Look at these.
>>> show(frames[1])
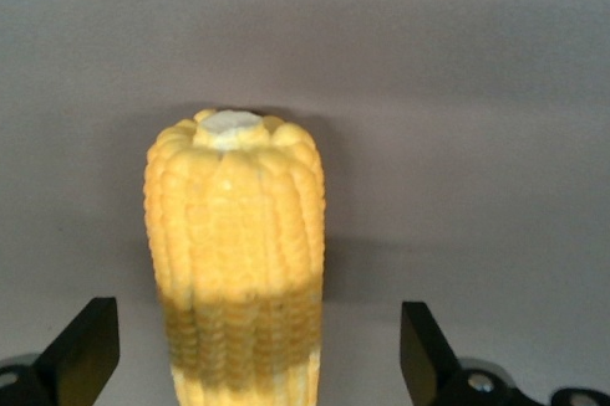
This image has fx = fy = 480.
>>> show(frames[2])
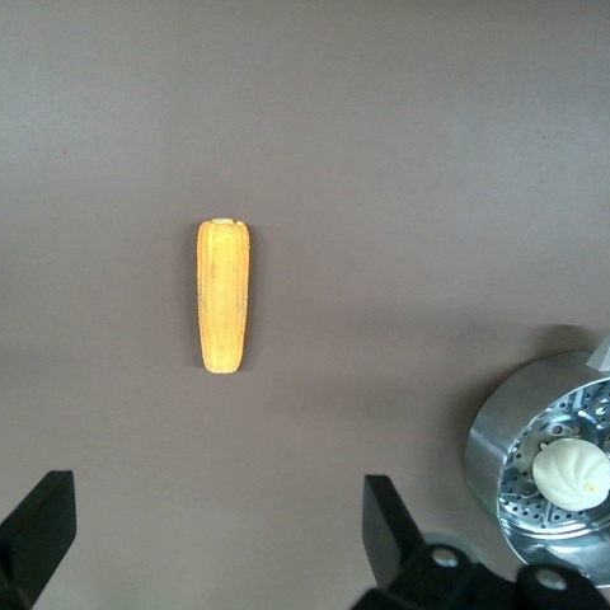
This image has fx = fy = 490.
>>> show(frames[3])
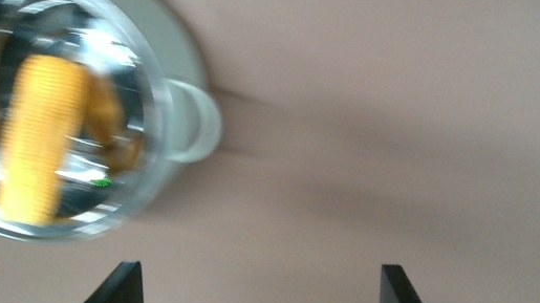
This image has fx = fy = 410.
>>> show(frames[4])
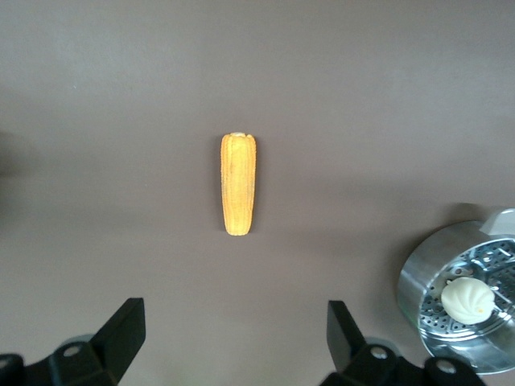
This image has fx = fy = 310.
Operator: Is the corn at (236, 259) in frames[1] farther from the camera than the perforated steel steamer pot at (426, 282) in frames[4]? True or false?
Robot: False.
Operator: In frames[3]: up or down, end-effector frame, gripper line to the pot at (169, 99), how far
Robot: 2.4in up.
